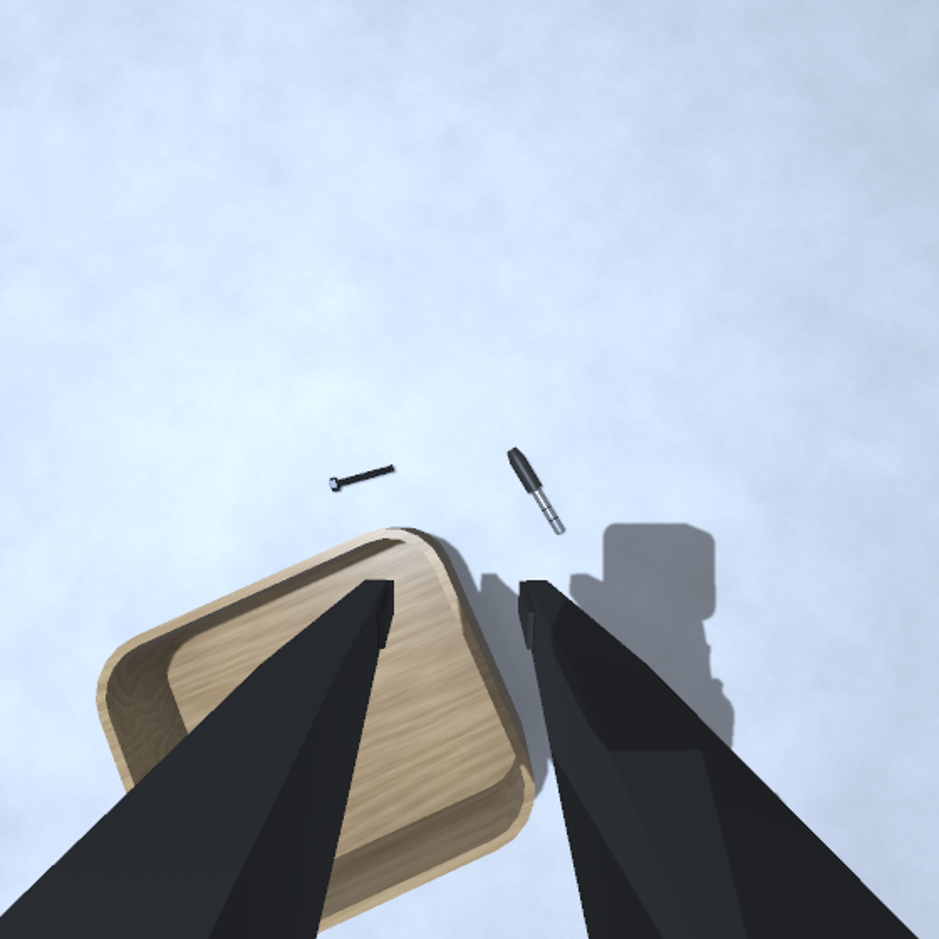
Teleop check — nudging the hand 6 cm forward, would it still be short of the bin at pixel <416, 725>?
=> yes
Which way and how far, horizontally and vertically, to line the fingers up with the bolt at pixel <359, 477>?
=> Just 5.9 cm to the left and 0.2 cm up.
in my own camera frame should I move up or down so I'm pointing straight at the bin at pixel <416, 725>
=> The gripper should go down.
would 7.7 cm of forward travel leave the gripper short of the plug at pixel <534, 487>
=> yes
